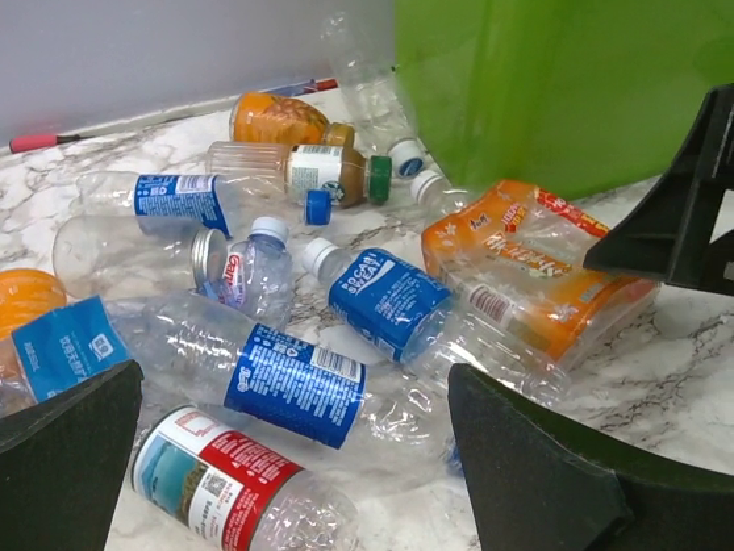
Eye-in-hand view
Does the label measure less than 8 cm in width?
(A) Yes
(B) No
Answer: A
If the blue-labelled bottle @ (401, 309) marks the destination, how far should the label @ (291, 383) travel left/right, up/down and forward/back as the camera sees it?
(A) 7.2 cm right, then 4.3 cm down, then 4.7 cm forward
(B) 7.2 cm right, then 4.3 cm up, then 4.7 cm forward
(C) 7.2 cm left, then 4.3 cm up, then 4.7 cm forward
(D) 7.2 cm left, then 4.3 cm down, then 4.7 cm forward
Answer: B
